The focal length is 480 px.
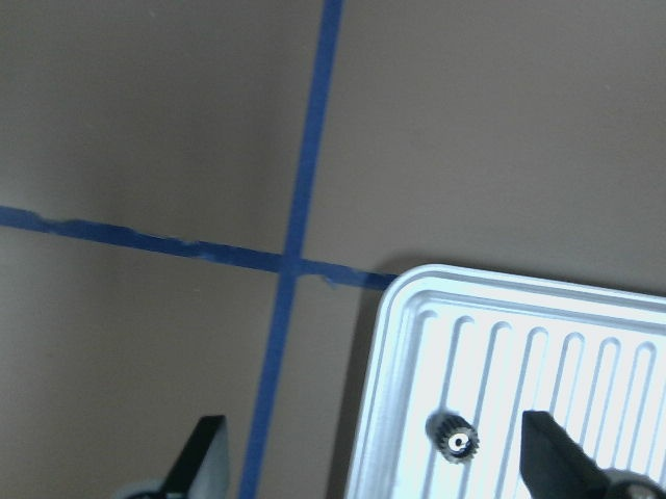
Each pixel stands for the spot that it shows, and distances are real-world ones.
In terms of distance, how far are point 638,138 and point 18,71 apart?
1.061ft

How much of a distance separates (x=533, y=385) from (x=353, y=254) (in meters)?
0.120

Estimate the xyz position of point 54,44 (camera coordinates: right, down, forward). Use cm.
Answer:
(-14.1, -10.4, 24.3)

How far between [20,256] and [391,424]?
212mm

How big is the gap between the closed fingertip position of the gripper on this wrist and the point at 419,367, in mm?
102

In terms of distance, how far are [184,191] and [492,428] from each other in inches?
8.10

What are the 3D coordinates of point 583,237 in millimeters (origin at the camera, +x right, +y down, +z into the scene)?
(132, -6, 258)

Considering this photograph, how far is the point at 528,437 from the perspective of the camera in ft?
0.461

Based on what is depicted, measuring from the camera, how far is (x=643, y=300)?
0.256 m

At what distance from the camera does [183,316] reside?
0.254 m

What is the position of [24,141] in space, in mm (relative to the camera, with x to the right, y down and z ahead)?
(-158, -55, 245)

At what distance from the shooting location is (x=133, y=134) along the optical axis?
0.810ft

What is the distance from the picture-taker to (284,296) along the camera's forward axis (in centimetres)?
25.5

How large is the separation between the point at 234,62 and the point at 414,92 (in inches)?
3.68

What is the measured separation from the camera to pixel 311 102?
0.249m

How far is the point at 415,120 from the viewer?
0.825 feet

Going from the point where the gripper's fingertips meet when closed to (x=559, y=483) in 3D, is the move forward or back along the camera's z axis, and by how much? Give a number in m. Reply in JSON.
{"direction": "back", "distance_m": 0.040}

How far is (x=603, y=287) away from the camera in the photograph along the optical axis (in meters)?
0.260

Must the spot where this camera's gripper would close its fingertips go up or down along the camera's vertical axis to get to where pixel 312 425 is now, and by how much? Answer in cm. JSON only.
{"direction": "down", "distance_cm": 3.7}

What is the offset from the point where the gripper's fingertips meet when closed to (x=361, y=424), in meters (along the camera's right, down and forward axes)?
(0.002, 0.035, 0.095)

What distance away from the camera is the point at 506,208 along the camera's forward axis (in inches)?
10.08

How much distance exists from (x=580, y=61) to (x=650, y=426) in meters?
0.200
